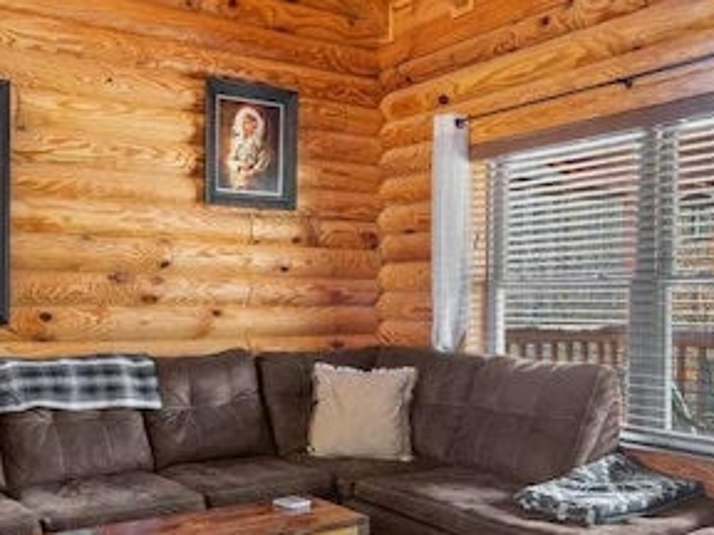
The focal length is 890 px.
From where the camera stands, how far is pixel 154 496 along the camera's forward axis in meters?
3.40

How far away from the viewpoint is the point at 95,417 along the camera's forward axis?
388 cm

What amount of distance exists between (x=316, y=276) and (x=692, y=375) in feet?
7.21

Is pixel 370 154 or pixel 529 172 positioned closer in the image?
pixel 529 172

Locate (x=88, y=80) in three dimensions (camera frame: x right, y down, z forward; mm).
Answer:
(-1303, -901, 4299)

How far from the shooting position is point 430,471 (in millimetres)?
3896

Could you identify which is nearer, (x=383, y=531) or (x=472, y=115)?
(x=383, y=531)

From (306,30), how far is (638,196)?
2148 millimetres

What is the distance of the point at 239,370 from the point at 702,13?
8.52ft

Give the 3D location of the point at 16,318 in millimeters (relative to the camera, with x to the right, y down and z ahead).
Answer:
(-1587, 239, 4083)

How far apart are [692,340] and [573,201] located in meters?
0.90

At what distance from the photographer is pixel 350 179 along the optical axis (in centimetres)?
523

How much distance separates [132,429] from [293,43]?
2330 mm

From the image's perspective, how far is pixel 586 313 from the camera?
413 centimetres

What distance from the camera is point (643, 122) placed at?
151 inches

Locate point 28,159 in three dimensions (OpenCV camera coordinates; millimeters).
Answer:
(-1534, -500, 4125)

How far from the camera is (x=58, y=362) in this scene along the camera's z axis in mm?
3906

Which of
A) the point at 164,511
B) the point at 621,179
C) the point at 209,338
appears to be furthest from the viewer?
the point at 209,338

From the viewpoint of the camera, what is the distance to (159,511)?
3.33 metres

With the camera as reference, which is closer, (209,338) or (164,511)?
(164,511)

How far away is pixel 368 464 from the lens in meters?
4.03

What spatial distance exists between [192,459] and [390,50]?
8.75 ft

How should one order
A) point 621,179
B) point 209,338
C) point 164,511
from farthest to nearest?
point 209,338, point 621,179, point 164,511
